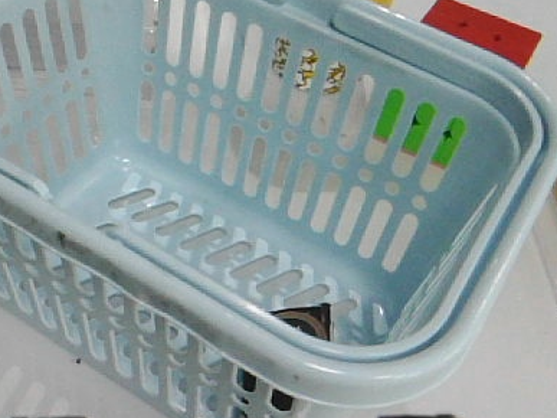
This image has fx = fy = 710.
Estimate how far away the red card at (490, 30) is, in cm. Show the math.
Actual size: about 8.7 cm
Edge pixels: (434, 5), (535, 51)
Size in pixels = sqrt((535 - 434)^2 + (51 - 5)^2) = 111 px
Depth = focal length * actual size / size in pixels = 710 * 8.7 / 111 = 55.6 cm
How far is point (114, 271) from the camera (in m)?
0.28
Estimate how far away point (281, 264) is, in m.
0.51
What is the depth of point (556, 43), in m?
0.71
